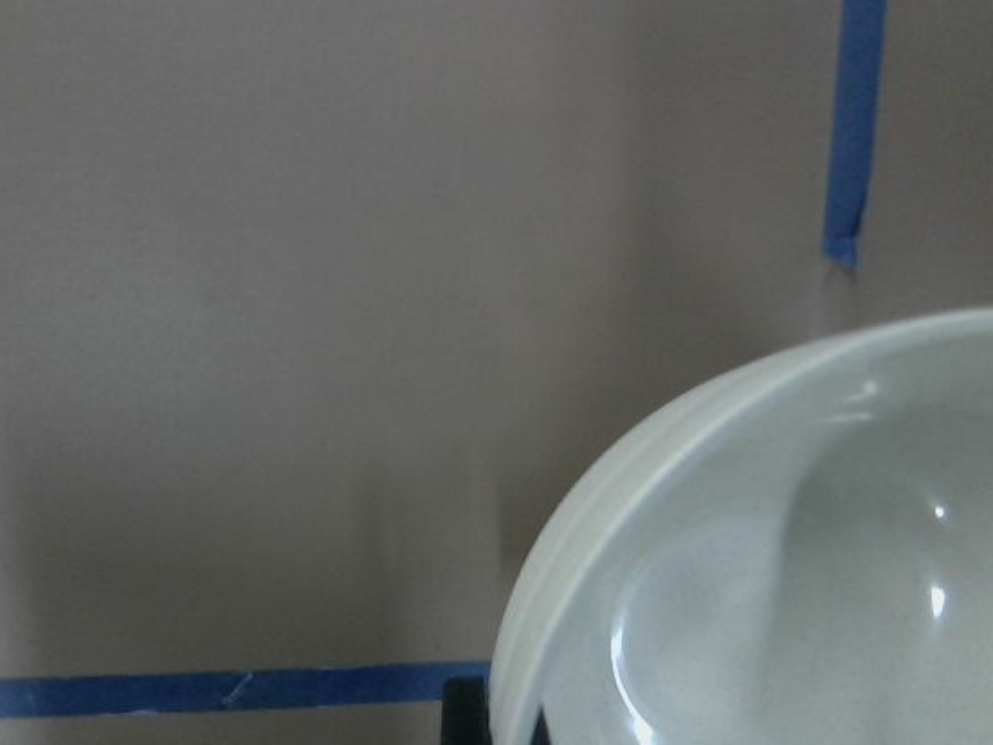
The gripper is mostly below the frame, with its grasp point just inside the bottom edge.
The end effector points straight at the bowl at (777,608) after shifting 0.073 metres to the right and 0.010 metres up.
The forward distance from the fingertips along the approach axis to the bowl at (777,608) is 0.043 metres.
